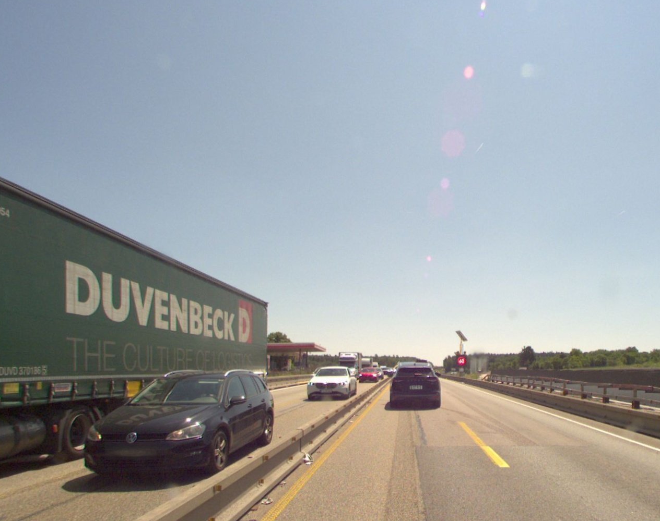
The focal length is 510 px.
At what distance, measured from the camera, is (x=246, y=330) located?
17.7 meters

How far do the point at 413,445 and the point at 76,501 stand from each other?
535cm

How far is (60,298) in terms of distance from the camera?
8730mm

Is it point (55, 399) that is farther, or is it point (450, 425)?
point (450, 425)

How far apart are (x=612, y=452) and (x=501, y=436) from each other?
2.54m

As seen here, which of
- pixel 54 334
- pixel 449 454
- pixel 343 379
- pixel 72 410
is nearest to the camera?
pixel 449 454

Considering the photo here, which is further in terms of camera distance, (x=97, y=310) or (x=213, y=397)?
(x=97, y=310)

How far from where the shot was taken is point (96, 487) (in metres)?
6.60

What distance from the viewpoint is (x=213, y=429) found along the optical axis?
756 cm

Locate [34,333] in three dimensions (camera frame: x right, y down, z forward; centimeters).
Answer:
(-421, 112, 806)

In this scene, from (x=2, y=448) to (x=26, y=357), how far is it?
4.16 feet

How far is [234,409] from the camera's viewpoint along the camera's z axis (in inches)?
318

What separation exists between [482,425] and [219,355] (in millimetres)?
7935

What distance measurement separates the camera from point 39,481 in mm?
7202

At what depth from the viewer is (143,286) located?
11243 millimetres

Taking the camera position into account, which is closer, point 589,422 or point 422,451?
point 422,451

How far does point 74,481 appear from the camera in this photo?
714cm

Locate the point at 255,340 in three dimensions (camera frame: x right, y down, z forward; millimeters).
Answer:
(-2565, 2897, 18632)

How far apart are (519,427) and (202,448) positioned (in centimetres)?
750

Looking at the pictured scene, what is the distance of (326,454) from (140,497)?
3.33 meters

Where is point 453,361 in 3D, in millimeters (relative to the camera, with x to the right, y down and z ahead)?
(16206, 12752, 62895)

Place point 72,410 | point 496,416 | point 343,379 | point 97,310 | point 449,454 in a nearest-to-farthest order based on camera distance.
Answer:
point 449,454, point 72,410, point 97,310, point 496,416, point 343,379

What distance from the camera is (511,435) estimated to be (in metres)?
9.81
